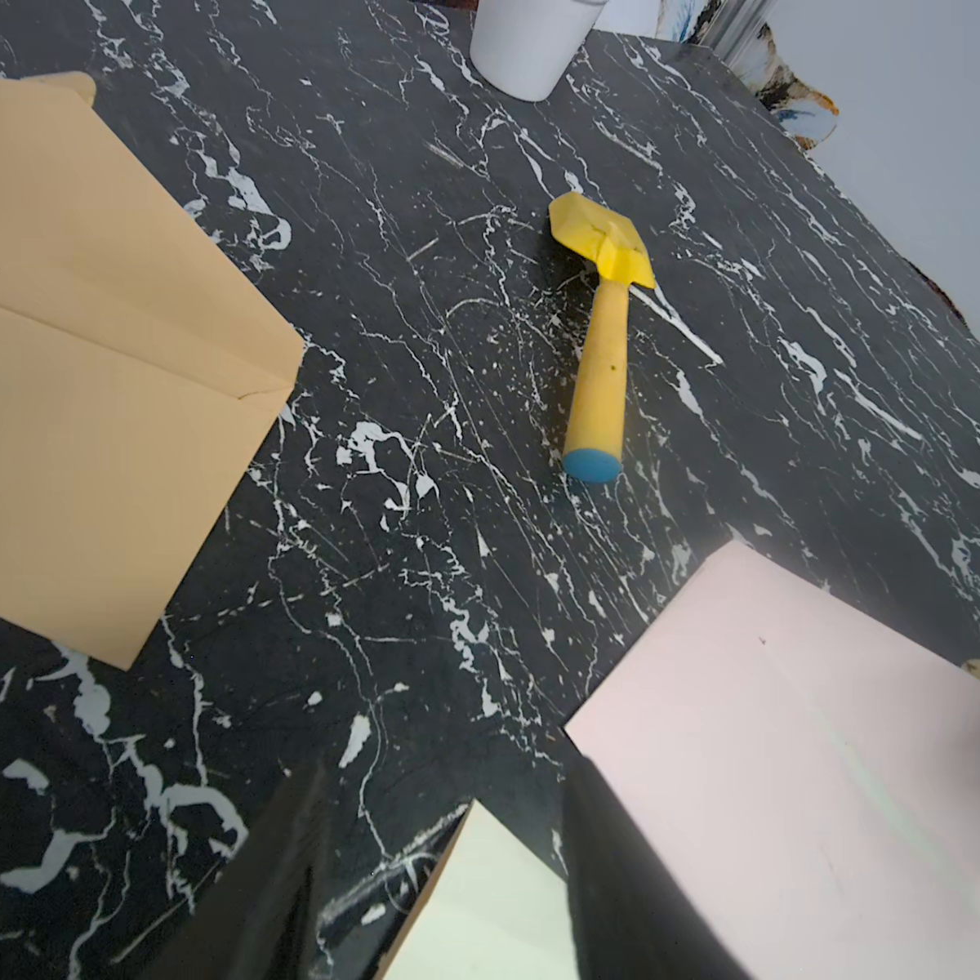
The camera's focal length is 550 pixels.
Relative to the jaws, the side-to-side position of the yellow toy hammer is 7.7 centimetres right.
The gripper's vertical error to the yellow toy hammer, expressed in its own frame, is 6.6 centimetres up.
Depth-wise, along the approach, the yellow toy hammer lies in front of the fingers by 25.5 centimetres.
